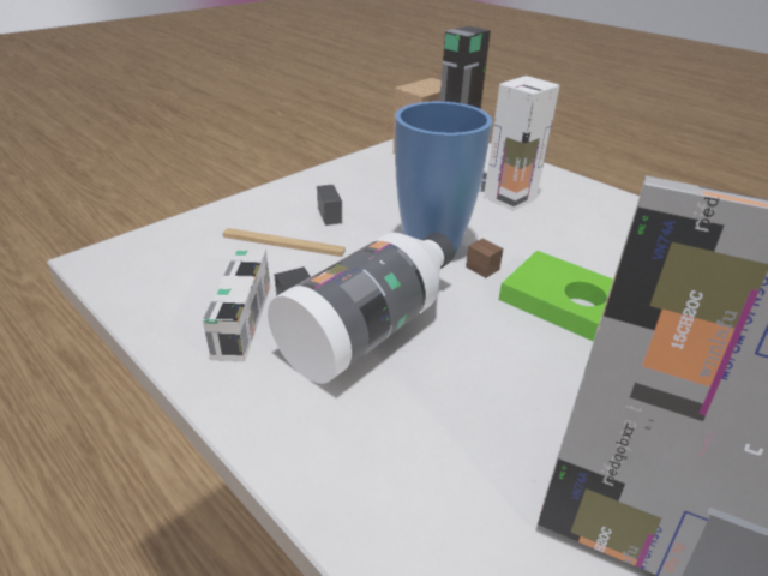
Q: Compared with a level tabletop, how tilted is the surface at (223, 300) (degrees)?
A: 0
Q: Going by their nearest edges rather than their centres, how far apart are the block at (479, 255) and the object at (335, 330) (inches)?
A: 1.3
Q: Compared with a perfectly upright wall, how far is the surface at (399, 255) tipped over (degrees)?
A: 71
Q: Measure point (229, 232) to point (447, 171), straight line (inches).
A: 9.0
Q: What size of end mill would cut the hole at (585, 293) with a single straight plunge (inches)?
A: 1.3
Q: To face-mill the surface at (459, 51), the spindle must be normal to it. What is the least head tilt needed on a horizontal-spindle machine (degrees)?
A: 0
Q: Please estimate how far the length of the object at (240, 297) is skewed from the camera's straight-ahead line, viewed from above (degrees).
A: 1
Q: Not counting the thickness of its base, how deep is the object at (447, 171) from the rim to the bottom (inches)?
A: 4.8
